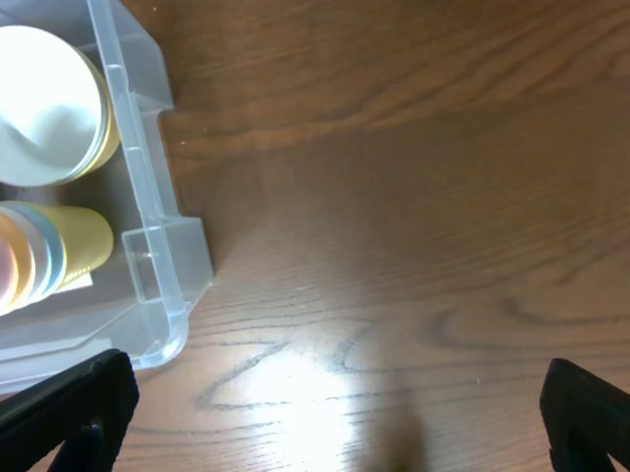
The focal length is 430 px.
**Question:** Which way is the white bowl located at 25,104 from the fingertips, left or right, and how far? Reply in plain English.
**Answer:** Relative to the jaws, the side-to-side position of the white bowl located at 25,104 is 25.3 centimetres to the left.

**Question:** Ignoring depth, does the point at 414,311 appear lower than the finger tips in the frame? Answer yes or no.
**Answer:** No.

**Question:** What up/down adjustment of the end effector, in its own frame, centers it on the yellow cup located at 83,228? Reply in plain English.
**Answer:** The up/down move of the end effector in its own frame that lines it up with the yellow cup located at 83,228 is 6.8 centimetres down.

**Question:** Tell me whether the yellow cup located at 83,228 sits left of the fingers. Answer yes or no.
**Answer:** yes

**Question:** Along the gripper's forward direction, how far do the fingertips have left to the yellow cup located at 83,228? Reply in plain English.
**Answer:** Depth-wise, along the approach, the yellow cup located at 83,228 lies in front of the fingers by 24.2 centimetres.

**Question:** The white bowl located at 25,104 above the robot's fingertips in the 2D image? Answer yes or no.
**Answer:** Yes.

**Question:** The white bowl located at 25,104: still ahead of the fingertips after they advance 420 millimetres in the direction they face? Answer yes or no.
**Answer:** no

